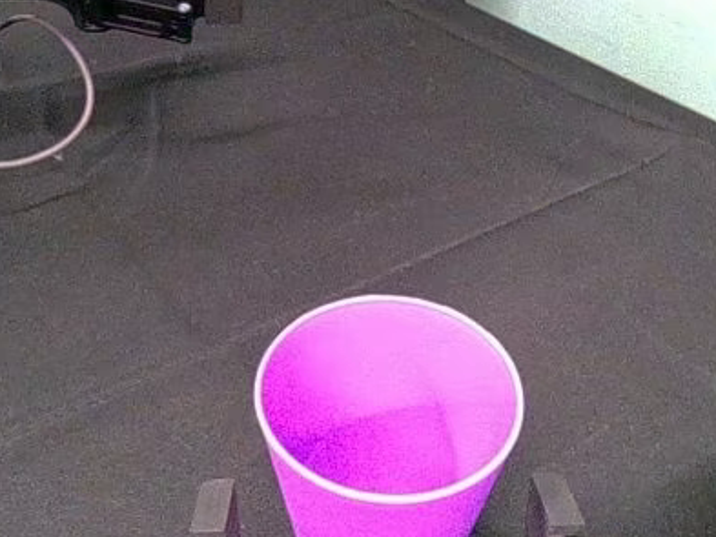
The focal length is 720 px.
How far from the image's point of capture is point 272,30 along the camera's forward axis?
21.68 inches

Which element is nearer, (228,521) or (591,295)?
(228,521)

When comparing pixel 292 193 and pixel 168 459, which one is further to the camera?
pixel 292 193

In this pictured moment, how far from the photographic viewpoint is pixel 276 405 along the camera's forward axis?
181 mm

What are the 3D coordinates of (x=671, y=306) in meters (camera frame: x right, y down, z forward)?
(0.137, 0.017, 0.316)

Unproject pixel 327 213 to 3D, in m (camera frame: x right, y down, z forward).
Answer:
(-0.016, -0.028, 0.366)

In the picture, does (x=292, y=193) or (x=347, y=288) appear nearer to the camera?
(x=347, y=288)

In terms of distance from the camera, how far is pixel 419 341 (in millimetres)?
199

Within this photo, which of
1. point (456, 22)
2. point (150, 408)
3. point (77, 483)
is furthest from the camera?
point (456, 22)

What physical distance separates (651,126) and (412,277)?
208 millimetres

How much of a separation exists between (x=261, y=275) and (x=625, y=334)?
0.525ft

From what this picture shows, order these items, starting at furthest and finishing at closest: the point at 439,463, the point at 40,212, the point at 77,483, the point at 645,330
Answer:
the point at 40,212
the point at 645,330
the point at 77,483
the point at 439,463

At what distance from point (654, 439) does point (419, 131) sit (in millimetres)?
233

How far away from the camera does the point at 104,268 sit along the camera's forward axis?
0.33 meters

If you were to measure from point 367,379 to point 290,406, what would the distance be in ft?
0.09

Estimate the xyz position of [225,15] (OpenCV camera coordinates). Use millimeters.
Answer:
(-62, -118, 332)

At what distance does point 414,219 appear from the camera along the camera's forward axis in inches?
14.29

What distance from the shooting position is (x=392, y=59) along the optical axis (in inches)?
20.13

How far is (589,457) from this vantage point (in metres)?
0.25

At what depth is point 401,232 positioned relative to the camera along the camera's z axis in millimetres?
355

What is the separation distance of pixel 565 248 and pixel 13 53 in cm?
40.9

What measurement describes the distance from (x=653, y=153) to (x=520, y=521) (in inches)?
10.22

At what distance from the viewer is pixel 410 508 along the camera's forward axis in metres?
0.15
